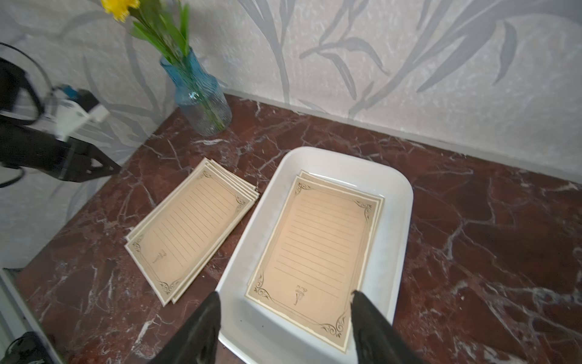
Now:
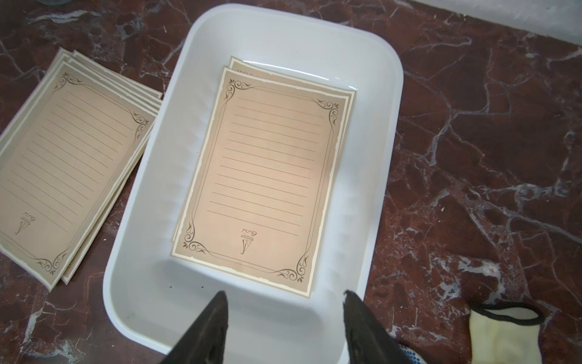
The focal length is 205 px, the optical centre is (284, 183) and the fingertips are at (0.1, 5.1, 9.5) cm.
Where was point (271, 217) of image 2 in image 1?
[319, 280]
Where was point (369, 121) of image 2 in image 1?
[393, 219]
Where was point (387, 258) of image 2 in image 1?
[414, 333]
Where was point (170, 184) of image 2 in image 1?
[254, 244]
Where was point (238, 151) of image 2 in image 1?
[299, 229]
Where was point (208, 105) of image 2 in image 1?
[283, 197]
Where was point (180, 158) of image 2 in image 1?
[263, 229]
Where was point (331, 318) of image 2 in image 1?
out of view
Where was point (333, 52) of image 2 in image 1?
[367, 175]
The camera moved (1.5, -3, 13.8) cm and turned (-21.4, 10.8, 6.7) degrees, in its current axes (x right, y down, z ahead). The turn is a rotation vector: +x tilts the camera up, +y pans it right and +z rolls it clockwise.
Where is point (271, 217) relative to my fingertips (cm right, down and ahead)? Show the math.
Match in image 1: (319, 280)
Lens distortion: small, but non-square pixels can throw off triangulation
Estimated depth ~ 27.1 cm
Right of the camera ~ -1.7 cm
Down from the camera ~ 4.3 cm
Offset = (right, down, depth) - fingertips = (-1.7, 4.3, 27.1) - (0.1, 5.1, 9.5) = (-1.8, -0.8, 17.6) cm
Would closing now pinch that exact spot? no
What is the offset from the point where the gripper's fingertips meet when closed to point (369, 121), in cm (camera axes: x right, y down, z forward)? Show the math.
Match in image 1: (393, 219)
Lens distortion: small
With the camera's turn undone = (393, 219) rotated by (21.4, -10.8, -6.7) degrees = (347, 132)
Disparity in x = 347 - 369 = -22 px
Pixels from centre = 347 - 284 = 63 px
Depth = (focal length * move right - pixels from centre * move ahead) / disparity = (205 * 1.5 - 63 * 13.8) / (-22) = (307.5 - 869.4) / (-22) = -561.9 / (-22) = 25.5 cm
Right of the camera ~ 10.7 cm
Down from the camera ~ -7.2 cm
Offset = (right, down, depth) - fingertips = (10.7, -7.2, 25.5) - (0.1, 5.1, 9.5) = (10.6, -12.3, 16.0) cm
Would closing now pinch that exact spot? no
